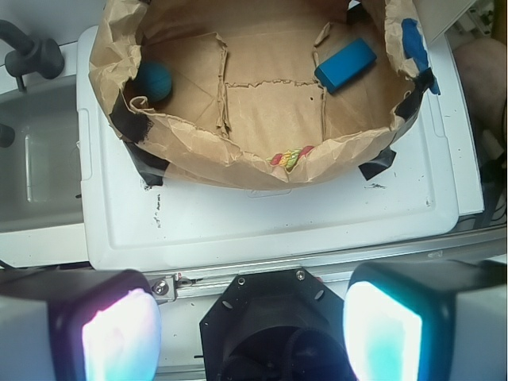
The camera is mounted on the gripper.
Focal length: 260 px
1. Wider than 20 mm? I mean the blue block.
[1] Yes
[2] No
1
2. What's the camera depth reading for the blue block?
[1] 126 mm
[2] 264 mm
2
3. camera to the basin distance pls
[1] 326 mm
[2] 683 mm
1
